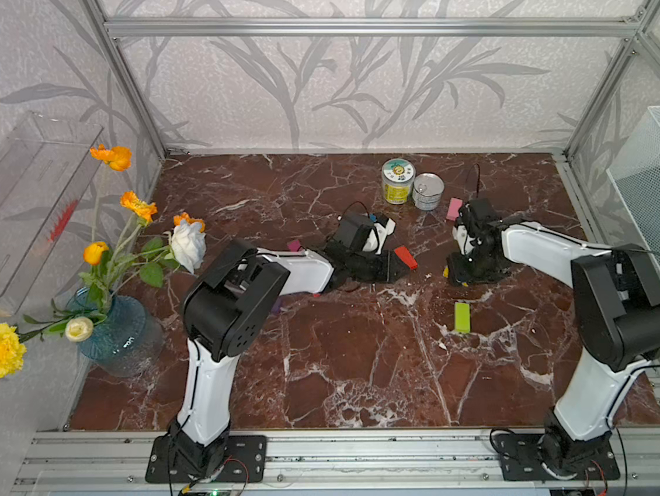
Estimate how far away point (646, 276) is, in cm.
52.1
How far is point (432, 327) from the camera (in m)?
0.908
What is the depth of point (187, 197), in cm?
113.6
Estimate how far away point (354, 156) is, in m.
1.229
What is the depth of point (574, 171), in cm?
124.8
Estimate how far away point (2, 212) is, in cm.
71.0
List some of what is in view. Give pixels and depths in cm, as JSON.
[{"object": "yellow green labelled tin can", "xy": [397, 173], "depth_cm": 107.2}, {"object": "silver tin can", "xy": [428, 186], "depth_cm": 107.7}, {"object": "flower bouquet in glass vase", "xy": [113, 335], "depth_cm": 78.9}]
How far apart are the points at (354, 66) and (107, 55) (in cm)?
57.5
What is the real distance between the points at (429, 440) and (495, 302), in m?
0.317
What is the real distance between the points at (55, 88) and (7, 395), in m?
0.555
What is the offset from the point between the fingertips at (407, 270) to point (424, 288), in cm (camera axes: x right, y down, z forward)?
4.2, 4.4, 2.0
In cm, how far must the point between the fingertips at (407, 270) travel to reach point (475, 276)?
15.0
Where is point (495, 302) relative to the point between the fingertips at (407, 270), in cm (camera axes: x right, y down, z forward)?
19.2, 6.9, -0.2
